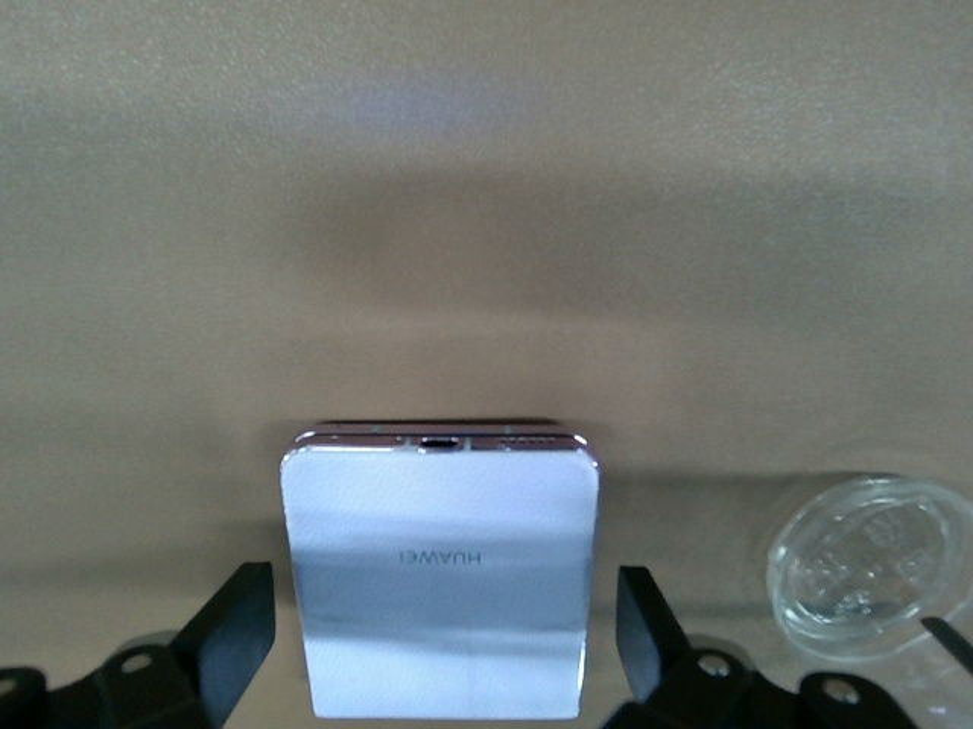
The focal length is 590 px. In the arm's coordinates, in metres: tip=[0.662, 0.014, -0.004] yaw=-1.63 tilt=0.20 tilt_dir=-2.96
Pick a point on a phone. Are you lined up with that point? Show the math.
Phone: at (441, 535)
Going straight down, the gripper lands at: (451, 580)
Gap right in the picture ≈ -0.002 m
Gap up in the picture ≈ 0.025 m
Picture right, in the arm's axes = (cos(yaw), sin(yaw)) = (cos(-1.63), sin(-1.63)) = (-0.059, -0.998)
Picture up, in the arm's axes = (-sin(yaw), cos(yaw)) = (0.998, -0.059)
Move = gap right × picture right + gap up × picture up = -0.002 × (-0.059, -0.998) + 0.025 × (0.998, -0.059) = (0.025, 0.001) m
Goal = tip + move = (0.662, 0.014) + (0.025, 0.001) = (0.687, 0.015) m
Length of the move = √(0.025² + 0.001²) = 0.025 m
Lined up (within 0.02 m)? 0.025 ≥ 0.02, so no
